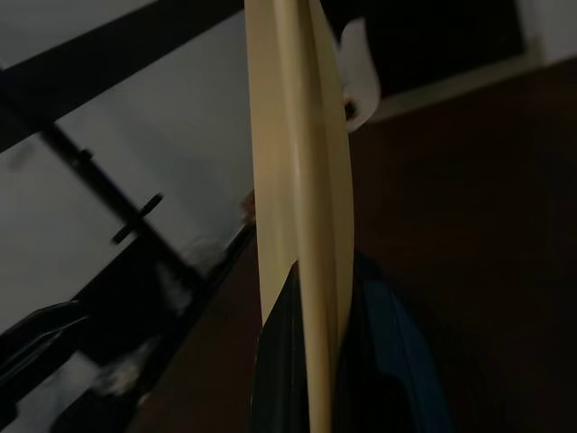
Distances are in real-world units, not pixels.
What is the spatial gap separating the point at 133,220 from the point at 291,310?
3.989 ft

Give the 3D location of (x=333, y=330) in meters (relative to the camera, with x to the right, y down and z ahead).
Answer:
(0.009, 0.023, 0.070)

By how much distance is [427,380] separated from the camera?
67 mm

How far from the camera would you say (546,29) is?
3.297ft

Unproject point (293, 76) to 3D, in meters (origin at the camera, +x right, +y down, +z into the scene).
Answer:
(0.001, -0.025, 0.069)

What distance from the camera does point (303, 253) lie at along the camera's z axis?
0.226 feet

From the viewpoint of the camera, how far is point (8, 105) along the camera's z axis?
38.81 inches

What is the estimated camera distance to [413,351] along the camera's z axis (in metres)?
0.070

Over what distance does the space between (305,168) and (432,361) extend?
4.4 centimetres

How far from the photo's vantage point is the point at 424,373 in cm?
6.8

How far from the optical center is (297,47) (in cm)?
6.9

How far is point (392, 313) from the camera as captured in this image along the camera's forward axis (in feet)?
0.250

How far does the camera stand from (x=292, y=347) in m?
0.070

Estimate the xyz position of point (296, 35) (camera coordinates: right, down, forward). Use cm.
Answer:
(0.1, -3.3, 7.0)

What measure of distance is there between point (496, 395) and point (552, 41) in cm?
119.7
